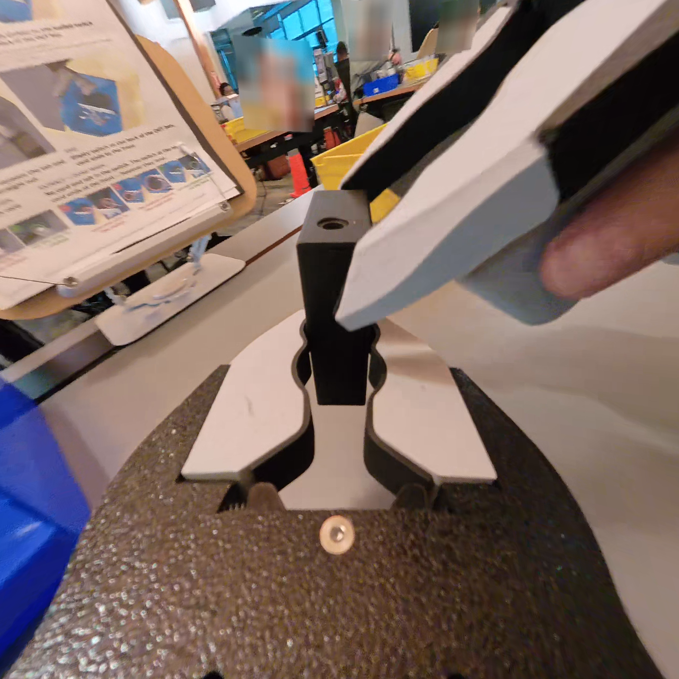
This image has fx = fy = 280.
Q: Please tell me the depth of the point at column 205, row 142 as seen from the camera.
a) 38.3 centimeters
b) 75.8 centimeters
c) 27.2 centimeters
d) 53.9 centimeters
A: a
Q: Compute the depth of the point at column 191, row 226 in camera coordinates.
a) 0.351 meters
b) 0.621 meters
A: a
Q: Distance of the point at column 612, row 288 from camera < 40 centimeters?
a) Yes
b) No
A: a
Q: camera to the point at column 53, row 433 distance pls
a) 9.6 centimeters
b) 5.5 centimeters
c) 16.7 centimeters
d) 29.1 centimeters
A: d
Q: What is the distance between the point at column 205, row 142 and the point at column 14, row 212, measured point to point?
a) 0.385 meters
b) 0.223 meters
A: b
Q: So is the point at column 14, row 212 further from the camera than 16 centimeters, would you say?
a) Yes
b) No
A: a
